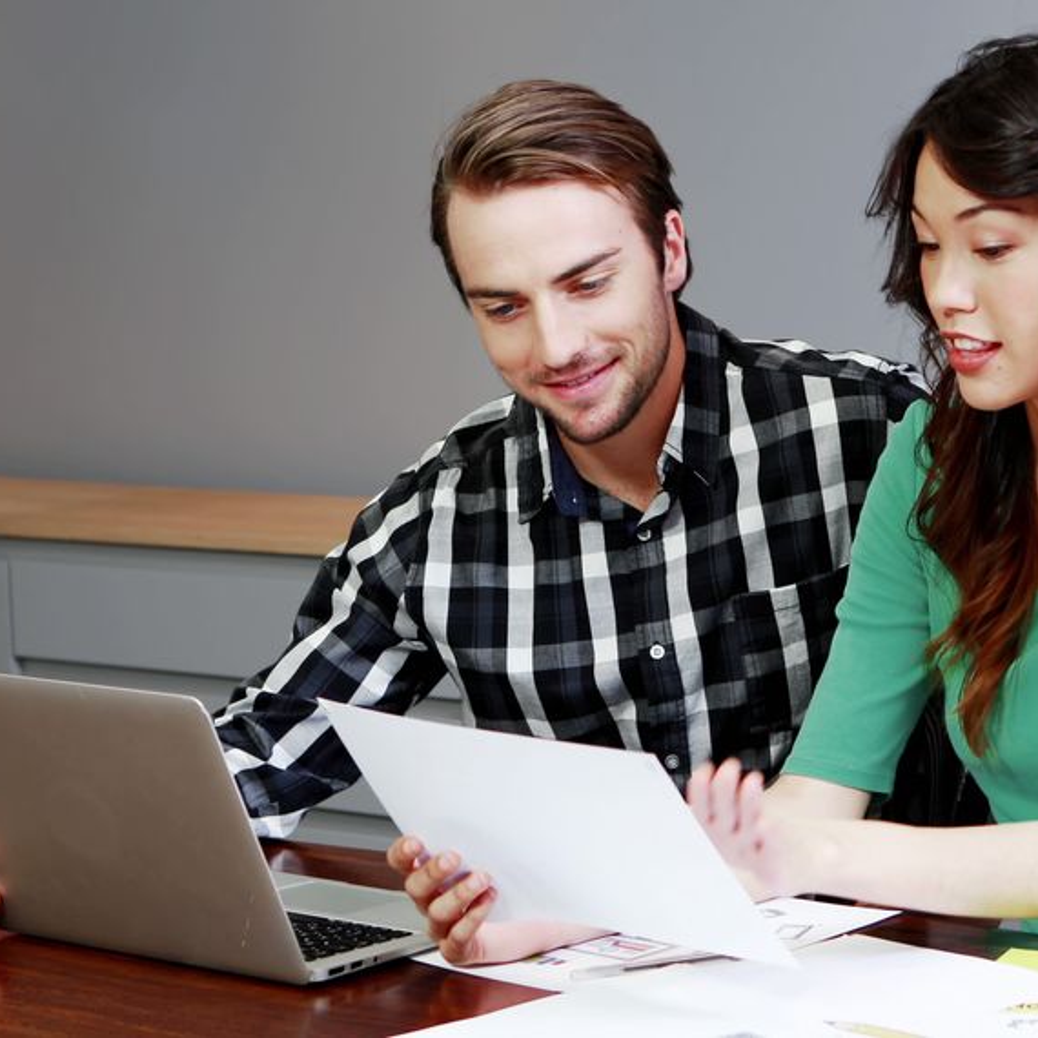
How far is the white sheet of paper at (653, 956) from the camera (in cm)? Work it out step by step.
Endpoints: (467, 974), (891, 910)
Physical span: about 29.8 cm
Span in pixels = sqrt((891 - 467)^2 + (974 - 910)^2) = 429 px
Focal length: about 2080 px
Distance from the camera = focal length * physical span / span in pixels = 2080 * 29.8 / 429 = 144.5 cm
